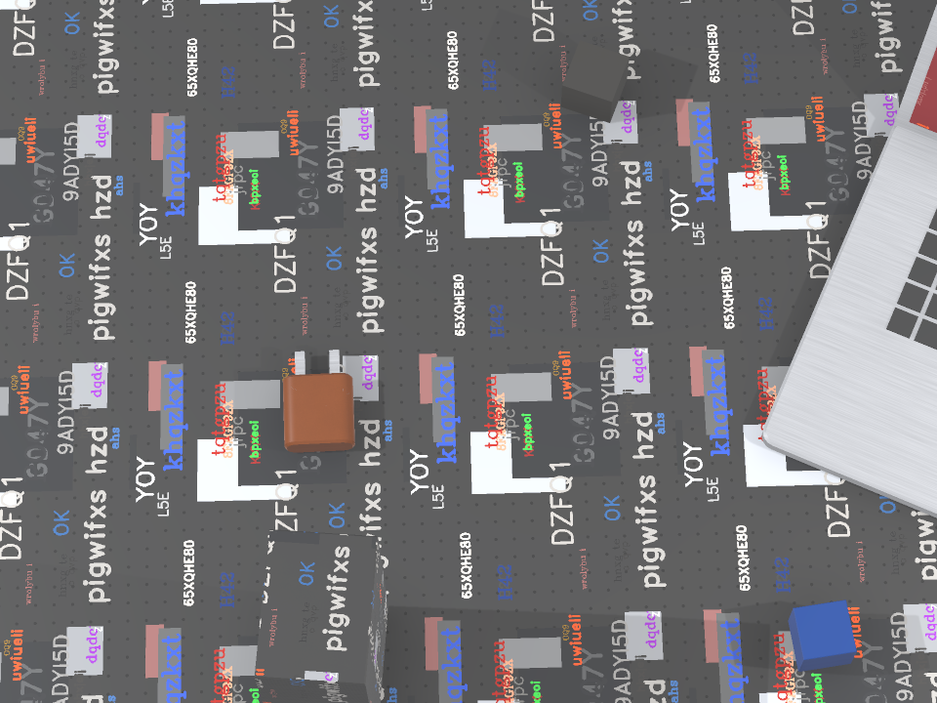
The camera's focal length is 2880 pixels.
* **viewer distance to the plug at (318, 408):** 182 centimeters
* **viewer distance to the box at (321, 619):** 162 centimeters
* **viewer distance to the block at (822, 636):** 175 centimeters
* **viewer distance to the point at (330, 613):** 162 centimeters
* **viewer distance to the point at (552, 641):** 179 centimeters
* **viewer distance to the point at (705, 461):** 182 centimeters
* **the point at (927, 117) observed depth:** 187 centimeters
